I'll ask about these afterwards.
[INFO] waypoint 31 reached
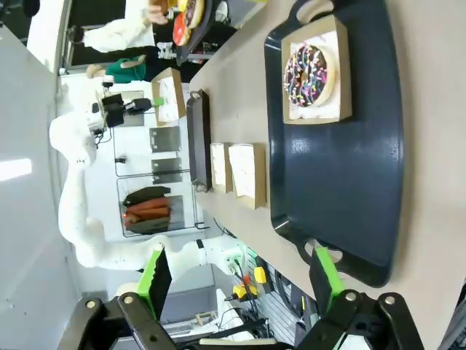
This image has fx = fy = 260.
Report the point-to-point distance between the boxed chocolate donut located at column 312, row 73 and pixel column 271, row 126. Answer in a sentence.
It's about 0.169 metres.

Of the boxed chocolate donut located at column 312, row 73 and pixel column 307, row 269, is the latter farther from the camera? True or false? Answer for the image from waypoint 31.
true

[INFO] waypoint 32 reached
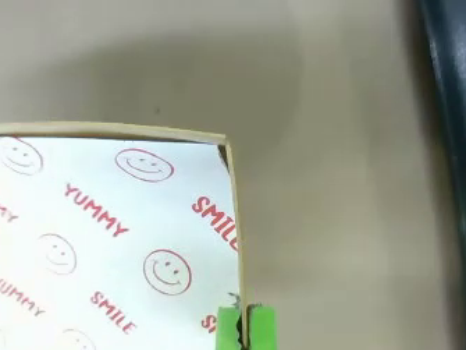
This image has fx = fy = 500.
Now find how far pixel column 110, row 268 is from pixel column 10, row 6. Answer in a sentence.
I'd say 0.202 metres.

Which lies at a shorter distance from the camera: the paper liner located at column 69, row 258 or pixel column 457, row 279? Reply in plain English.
The paper liner located at column 69, row 258, by the look of it.

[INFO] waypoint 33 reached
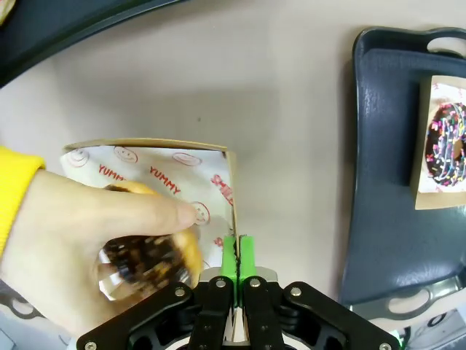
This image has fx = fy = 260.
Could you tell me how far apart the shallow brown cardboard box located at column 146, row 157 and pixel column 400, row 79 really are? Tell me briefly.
Best guess: 0.254 metres.

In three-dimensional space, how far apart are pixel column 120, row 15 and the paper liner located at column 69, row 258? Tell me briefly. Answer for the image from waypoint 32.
~0.160 metres

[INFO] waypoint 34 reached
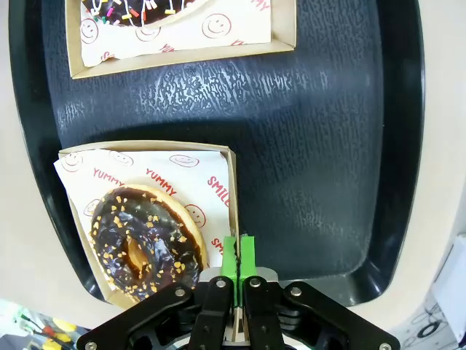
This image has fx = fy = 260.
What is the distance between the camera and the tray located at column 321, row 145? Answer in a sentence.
I'd estimate 0.173 metres.

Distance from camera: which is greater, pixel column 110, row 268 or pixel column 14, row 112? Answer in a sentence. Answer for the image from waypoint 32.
Pixel column 14, row 112 is the more distant one.

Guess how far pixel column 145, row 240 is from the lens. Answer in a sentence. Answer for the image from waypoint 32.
It's roughly 0.151 metres from the lens.

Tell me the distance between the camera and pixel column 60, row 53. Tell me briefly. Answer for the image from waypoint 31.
3.557 metres.

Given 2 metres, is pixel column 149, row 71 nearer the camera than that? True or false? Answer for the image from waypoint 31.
false

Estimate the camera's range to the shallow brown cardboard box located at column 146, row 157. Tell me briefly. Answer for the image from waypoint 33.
0.152 metres or so.

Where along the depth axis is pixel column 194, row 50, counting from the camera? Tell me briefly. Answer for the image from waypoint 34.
Approximately 0.138 metres.

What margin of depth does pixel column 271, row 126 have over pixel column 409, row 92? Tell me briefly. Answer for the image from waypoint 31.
About 0.251 metres further away.

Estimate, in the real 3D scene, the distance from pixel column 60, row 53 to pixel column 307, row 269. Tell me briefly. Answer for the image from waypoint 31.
~5.066 metres

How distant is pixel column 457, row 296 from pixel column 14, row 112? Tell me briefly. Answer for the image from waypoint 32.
Around 0.299 metres.

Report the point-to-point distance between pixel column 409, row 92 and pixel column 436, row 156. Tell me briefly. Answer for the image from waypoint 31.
Straight line: 0.077 metres.

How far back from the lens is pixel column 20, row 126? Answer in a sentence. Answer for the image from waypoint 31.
The depth is 2.542 metres.

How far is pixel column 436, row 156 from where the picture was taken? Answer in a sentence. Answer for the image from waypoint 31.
Pixel column 436, row 156 sits about 0.217 metres away.

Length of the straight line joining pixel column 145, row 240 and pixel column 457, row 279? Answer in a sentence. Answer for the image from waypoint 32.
That's roughly 0.215 metres.

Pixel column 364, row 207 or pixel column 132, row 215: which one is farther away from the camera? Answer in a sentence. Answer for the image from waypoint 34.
It's pixel column 364, row 207.

